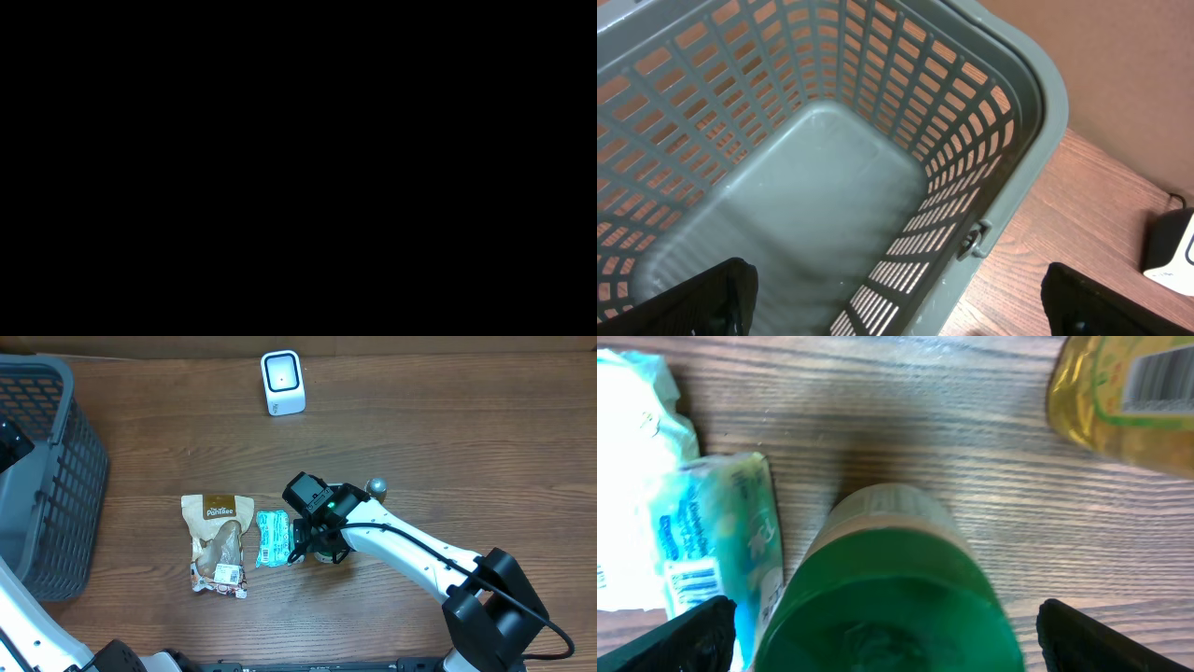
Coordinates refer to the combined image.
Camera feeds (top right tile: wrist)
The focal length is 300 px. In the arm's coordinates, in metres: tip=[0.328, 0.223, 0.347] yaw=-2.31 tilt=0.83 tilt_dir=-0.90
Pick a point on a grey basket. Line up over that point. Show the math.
Grey basket: pixel (1006, 111)
Where the gripper would land: (851, 281)
Error right in the picture ≈ 0.120 m
Error up in the picture ≈ 0.143 m
Picture right, in the arm's axes = (cos(yaw), sin(yaw)) = (cos(-2.31), sin(-2.31)) = (-0.674, -0.739)
Picture up, in the arm's axes = (-sin(yaw), cos(yaw)) = (0.739, -0.674)
Move = error right · picture right + error up · picture up = 0.120 · (-0.674, -0.739) + 0.143 · (0.739, -0.674) = (0.025, -0.185) m
Goal = tip + move = (0.328, 0.223) + (0.025, -0.185) = (0.353, 0.038) m
Length of the move = √(0.025² + (-0.185)²) = 0.187 m
Lined up before moving (within 0.02 m)? 0.187 ≥ 0.02, so no
